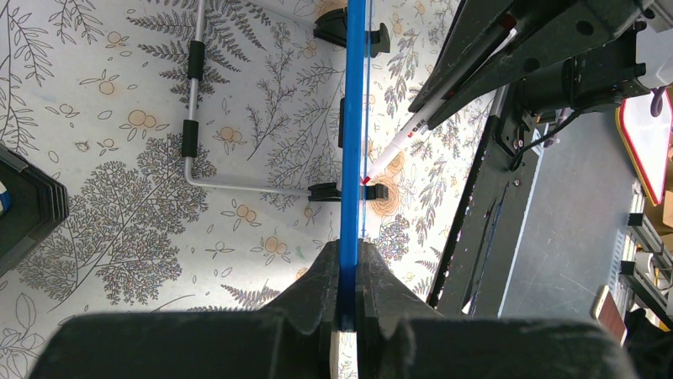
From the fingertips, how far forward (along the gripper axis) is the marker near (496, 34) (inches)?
4.2 inches
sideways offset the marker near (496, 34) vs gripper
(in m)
right: 0.073 meters
